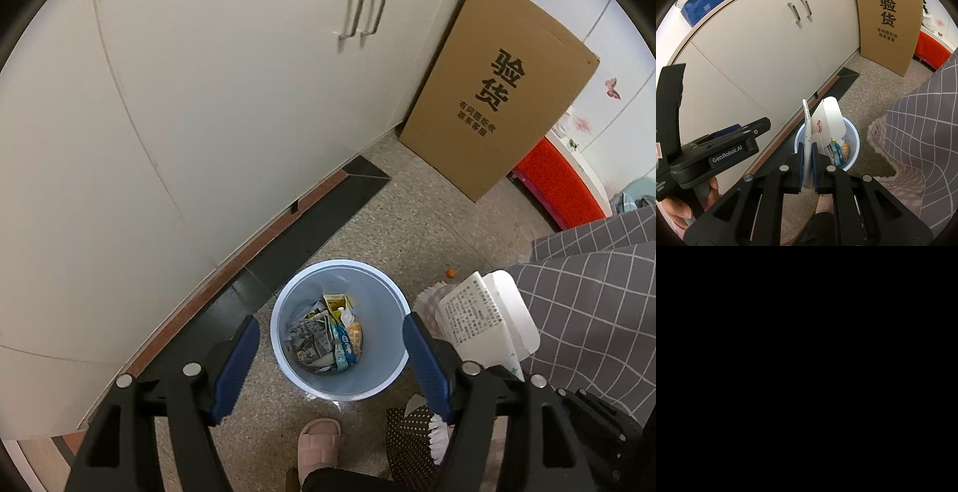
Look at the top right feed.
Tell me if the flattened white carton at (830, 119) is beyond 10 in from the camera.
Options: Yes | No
No
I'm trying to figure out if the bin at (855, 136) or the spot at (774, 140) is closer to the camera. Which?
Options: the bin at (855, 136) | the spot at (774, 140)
the bin at (855, 136)
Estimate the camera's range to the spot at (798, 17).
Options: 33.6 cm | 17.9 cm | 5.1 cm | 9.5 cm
33.6 cm
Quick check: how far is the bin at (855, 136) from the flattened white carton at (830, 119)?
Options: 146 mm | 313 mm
313 mm
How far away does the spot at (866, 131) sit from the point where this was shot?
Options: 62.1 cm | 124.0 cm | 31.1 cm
62.1 cm
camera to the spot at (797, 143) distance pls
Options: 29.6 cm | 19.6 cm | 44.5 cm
44.5 cm
